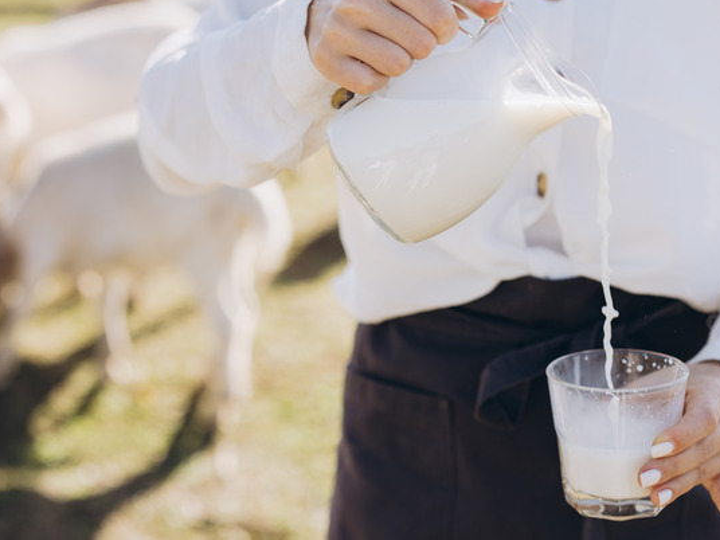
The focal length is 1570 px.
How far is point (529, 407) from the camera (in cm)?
97.9
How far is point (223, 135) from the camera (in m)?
0.895
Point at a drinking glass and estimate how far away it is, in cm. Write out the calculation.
Location: (613, 425)
Edge pixels: (597, 516), (625, 349)
Size in the image = √((625 - 597)² + (516 - 349)²) = 169 px
Real size ≈ 9.2 cm
Depth = focal length × real size / size in the image = 1570 × 9.2 / 169 = 85.5 cm
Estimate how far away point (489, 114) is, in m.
0.800
